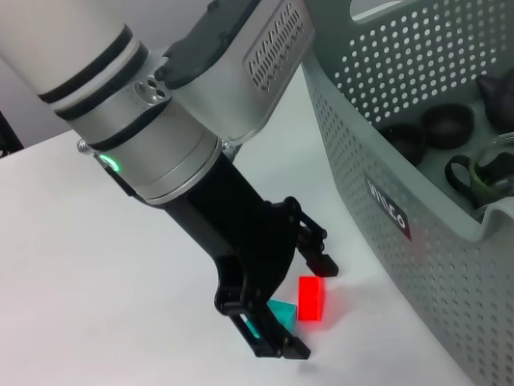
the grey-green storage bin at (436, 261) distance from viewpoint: 30.9 cm.
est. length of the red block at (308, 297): 3.1 cm.
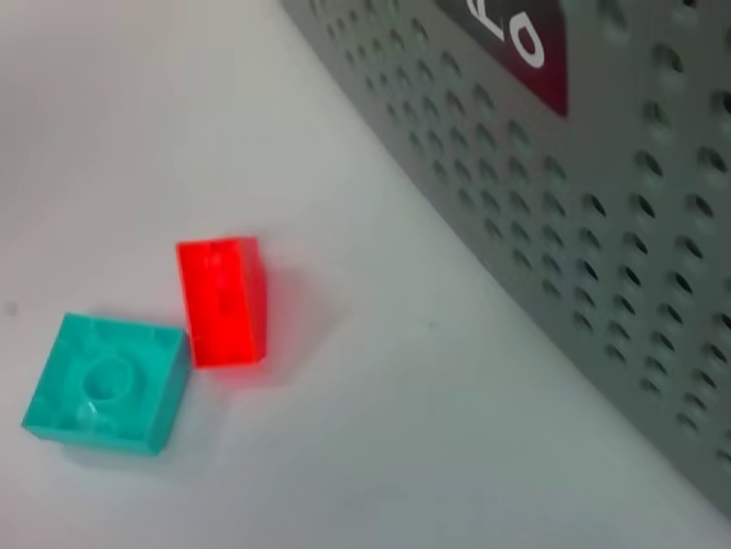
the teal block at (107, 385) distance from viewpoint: 22.5 cm.
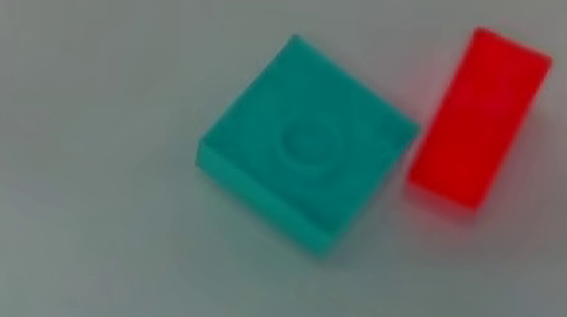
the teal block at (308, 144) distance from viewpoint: 22.3 cm.
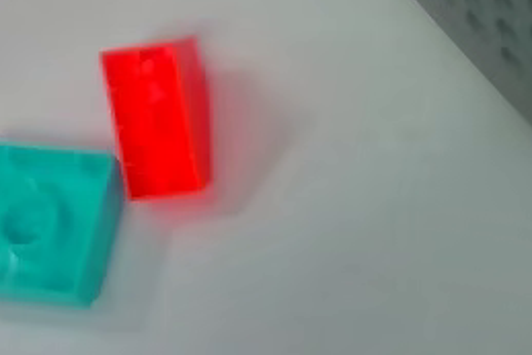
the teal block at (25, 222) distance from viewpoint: 25.4 cm.
